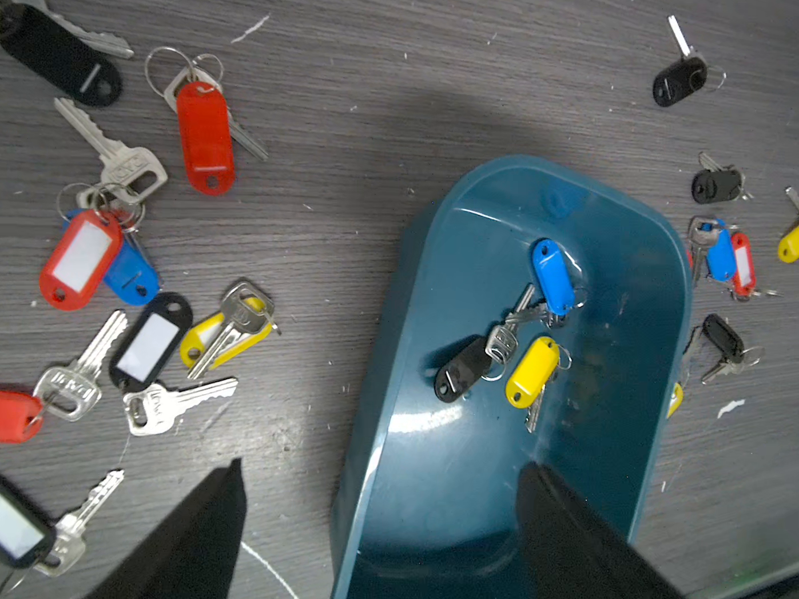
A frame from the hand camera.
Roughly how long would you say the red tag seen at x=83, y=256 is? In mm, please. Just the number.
49
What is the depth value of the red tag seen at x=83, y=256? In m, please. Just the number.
0.170
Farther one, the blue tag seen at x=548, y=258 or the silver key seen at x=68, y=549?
blue tag
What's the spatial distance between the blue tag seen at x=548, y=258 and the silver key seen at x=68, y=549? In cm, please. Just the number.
30.1
